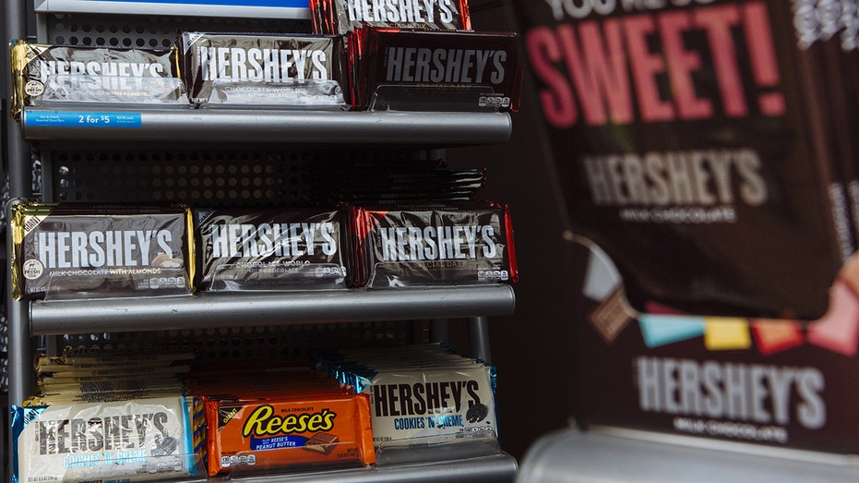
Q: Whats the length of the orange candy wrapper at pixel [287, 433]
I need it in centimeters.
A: 18.2
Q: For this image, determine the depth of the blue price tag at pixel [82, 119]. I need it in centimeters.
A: 152.5
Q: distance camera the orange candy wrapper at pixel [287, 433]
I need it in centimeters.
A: 161.4
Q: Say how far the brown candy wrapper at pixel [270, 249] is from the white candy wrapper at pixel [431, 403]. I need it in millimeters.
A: 265
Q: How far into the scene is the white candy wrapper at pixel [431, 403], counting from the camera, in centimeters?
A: 168.3
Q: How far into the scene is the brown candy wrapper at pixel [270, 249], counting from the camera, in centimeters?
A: 162.0
